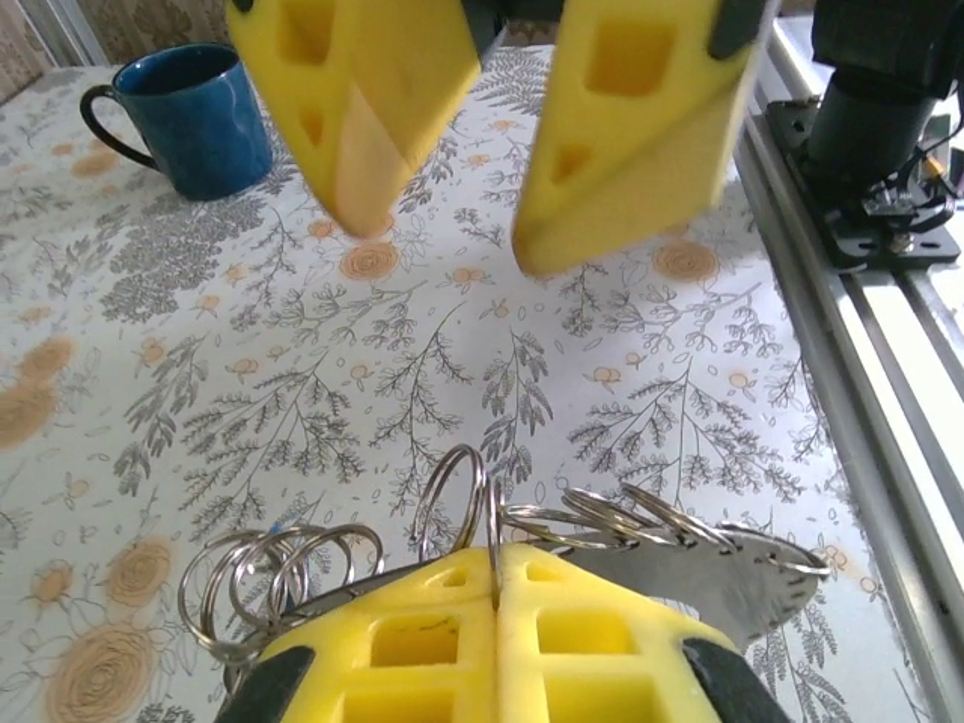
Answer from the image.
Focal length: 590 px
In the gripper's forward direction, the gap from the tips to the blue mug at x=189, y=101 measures 356 mm.
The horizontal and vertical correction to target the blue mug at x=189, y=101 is 203 mm to the left and 59 mm up.
